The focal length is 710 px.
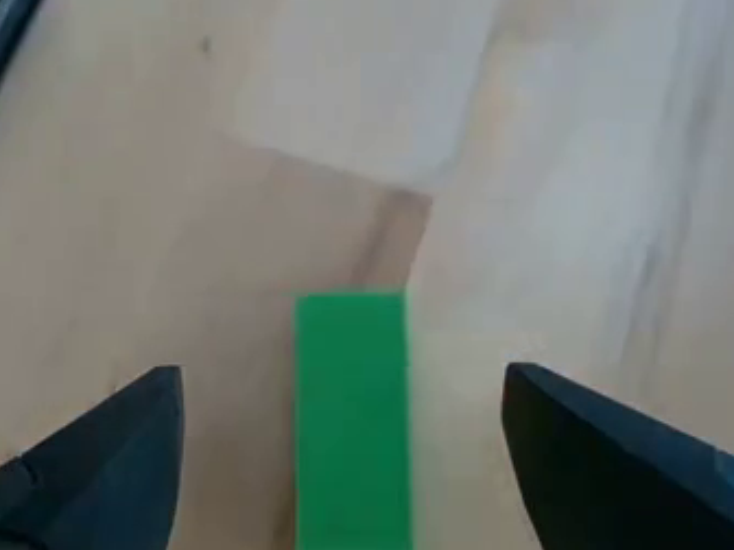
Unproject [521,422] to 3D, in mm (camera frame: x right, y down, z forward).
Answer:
(21, 21, 103)

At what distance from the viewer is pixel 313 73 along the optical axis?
0.469ft

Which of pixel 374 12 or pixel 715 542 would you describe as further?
pixel 374 12

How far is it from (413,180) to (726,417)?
0.067 m

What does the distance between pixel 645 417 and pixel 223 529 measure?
0.069 m

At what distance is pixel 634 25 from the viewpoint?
0.147 meters

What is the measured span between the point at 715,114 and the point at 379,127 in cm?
6.3

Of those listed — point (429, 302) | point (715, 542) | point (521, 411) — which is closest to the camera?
point (715, 542)

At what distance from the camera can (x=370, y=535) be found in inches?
4.48

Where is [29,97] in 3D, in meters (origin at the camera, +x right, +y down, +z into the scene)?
(-0.071, -0.037, 0.141)

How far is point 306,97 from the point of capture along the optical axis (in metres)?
0.141

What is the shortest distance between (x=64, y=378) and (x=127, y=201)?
0.036 metres

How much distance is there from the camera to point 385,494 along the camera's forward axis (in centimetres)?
11.6

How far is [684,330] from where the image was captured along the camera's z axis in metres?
0.130

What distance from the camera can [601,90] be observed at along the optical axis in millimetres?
143

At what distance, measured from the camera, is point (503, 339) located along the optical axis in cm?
12.9

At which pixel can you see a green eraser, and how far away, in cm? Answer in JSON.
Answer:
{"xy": [354, 439], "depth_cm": 11.8}

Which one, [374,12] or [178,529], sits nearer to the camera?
[178,529]
